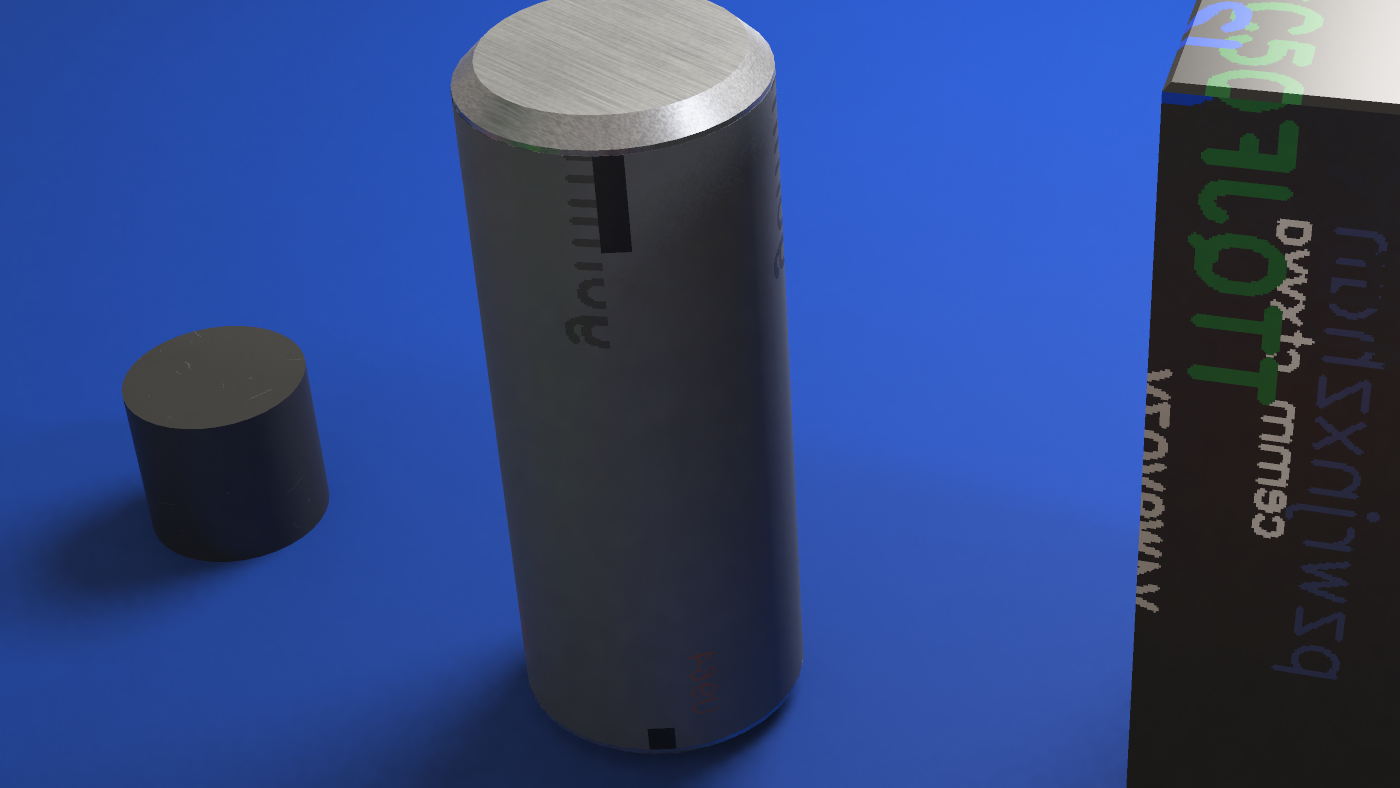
[request] Find the distance between the can located at x=638, y=361 and the camera. Use centimetres.
[reply] Somewhere near 40.4 cm.
[request] Find the distance between the point at x=670, y=339 and the camera. Use centimetres.
[reply] Somewhere near 40.3 cm.
[request] Find the distance between the cylinder located at x=227, y=442 and the camera. Use centimetres.
[reply] Somewhere near 49.8 cm.
[request] Find the distance between the point at x=1191, y=686 and the camera. Use centimetres.
[reply] Somewhere near 29.7 cm.
[request] Find the distance between the point at x=479, y=746 and the camera. Use centimetres.
[reply] Somewhere near 46.4 cm.
[request] Find the distance between the point at x=705, y=144 and the camera. Use centimetres.
[reply] Somewhere near 38.6 cm.
[request] The point at x=1387, y=141 is how far from the camera in centimetres?
[reply] 24.9 cm from the camera.
